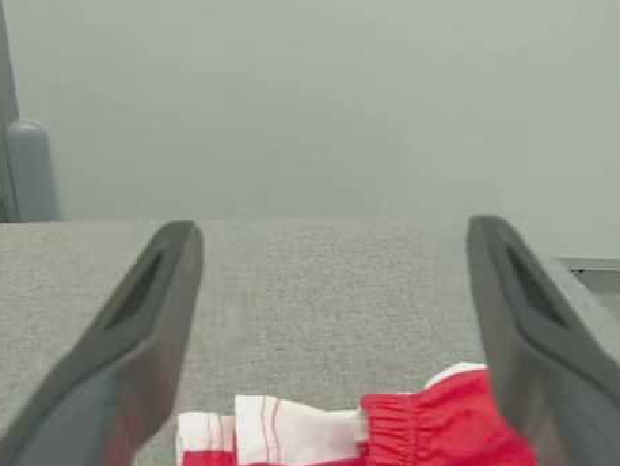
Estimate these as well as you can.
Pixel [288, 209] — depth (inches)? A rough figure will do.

About 33 inches

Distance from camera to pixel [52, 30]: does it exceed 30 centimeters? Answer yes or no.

Yes

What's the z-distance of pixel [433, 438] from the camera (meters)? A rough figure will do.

About 0.26 meters

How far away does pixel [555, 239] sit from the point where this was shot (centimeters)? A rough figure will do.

About 93 centimeters

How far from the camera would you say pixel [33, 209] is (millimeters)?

About 764 millimeters

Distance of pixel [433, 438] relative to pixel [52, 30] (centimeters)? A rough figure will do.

About 56 centimeters

